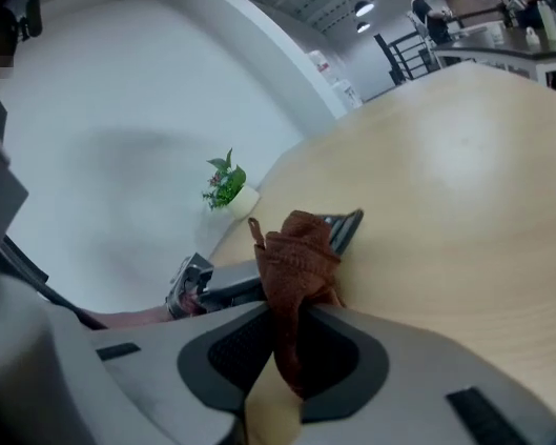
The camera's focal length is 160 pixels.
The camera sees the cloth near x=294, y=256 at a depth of 9.6 centimeters.
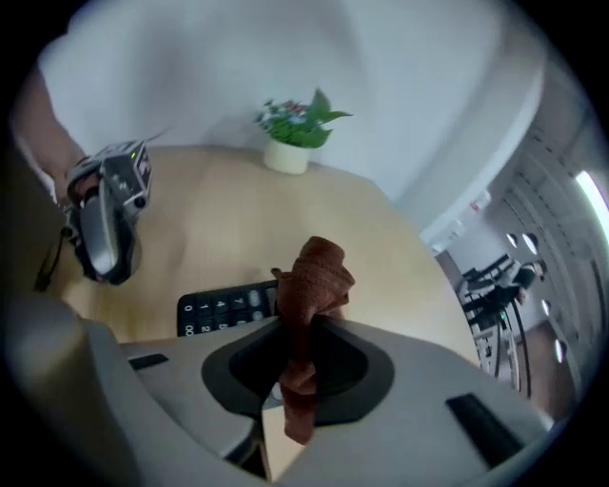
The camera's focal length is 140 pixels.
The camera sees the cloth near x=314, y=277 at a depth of 9.4 centimeters.
